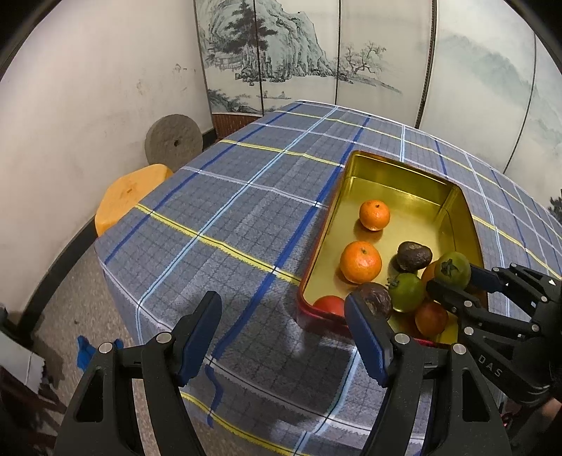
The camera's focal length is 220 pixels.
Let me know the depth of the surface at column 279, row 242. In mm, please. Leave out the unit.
235

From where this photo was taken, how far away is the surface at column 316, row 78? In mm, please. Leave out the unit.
945

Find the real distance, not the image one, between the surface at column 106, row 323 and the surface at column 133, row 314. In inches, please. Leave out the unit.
37.4

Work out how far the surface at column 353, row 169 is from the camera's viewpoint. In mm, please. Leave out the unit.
291

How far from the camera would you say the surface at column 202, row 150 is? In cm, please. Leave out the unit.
160.0

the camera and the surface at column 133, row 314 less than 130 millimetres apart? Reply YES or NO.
NO

